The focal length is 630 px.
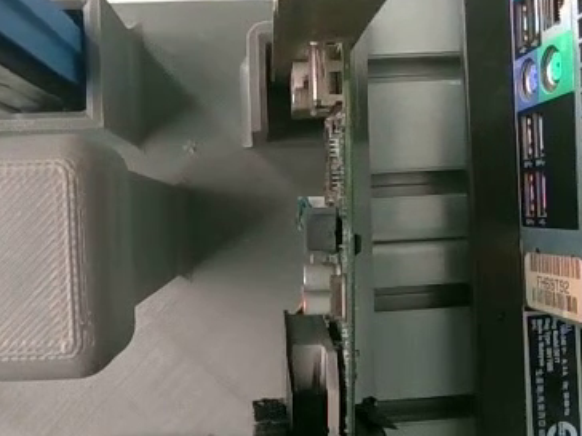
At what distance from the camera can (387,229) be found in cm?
22.2

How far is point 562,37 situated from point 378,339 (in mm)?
113

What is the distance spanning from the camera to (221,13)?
0.703ft

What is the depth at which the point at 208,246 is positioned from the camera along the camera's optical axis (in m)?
0.213

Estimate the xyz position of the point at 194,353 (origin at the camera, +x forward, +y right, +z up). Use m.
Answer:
(0.213, -0.033, -0.046)

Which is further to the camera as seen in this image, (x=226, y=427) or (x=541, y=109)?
(x=226, y=427)

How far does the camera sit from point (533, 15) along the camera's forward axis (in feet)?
0.614

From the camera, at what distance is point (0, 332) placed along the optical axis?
0.236 ft

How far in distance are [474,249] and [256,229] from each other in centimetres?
7.2

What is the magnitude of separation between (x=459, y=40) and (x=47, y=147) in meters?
0.170

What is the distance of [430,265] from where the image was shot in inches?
8.73

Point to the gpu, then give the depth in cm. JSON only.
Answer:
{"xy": [315, 398], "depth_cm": 13.5}

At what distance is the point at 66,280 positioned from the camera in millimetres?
72

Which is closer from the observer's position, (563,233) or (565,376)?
(563,233)

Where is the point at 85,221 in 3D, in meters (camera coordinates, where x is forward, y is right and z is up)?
(0.073, -0.024, 0.000)

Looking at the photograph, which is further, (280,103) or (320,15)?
(280,103)

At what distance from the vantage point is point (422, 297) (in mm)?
222

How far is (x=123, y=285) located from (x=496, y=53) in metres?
0.162
